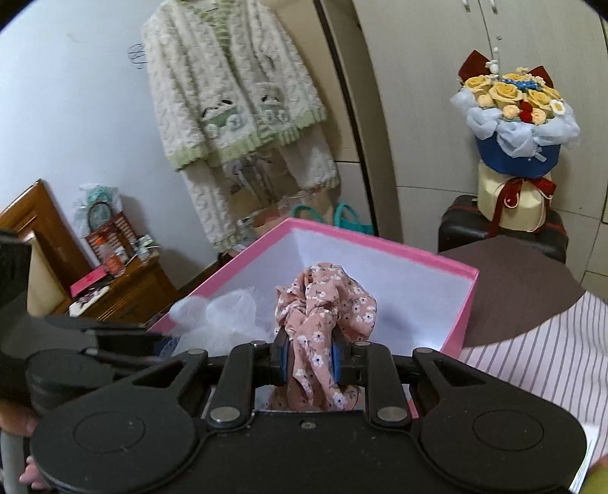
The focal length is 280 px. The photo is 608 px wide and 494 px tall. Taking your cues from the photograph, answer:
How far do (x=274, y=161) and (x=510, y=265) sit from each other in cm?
111.9

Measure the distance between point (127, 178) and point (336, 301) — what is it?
4.544 ft

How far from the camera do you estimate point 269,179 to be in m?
1.364

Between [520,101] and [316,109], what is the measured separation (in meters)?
0.672

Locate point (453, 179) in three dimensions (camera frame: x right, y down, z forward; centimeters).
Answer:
(43.6, -26.8, 74.0)

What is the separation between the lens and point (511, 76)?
1.121 feet

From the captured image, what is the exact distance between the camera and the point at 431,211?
0.863m

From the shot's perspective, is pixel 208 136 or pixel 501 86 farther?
pixel 208 136

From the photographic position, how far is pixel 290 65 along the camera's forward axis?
76.5 cm

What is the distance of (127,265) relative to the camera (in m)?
0.986

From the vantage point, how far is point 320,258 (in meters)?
0.309

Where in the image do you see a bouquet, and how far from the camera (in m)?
(513, 125), 0.341 m

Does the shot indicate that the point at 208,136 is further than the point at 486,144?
Yes

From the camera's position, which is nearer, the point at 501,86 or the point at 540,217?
the point at 501,86

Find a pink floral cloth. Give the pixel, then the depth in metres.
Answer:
(323, 304), 0.129 metres

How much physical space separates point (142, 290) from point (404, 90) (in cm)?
115.8

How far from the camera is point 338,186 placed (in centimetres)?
119.1

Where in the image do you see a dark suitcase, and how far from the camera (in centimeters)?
(456, 228), 62.9 centimeters

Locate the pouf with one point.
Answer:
(228, 315)

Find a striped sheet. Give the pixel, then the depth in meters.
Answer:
(532,361), 0.198 meters

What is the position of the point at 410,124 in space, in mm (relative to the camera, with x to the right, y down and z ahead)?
(300, -421, 710)

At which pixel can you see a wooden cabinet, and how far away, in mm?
(125, 289), 957 mm

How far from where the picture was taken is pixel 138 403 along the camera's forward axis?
0.054 metres
